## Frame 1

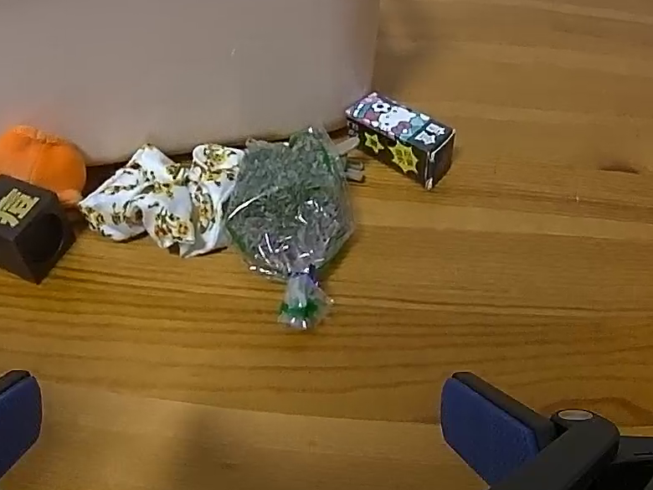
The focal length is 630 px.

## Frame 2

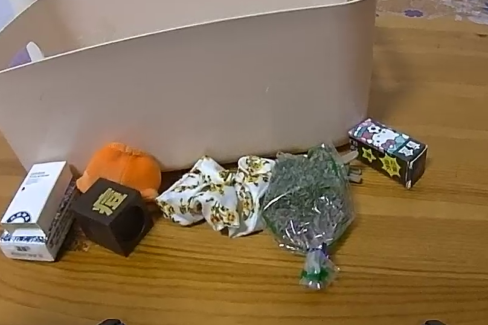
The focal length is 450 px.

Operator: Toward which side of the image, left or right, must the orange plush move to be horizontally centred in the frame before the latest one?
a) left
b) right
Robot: b) right
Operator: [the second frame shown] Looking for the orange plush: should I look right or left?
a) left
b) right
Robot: a) left
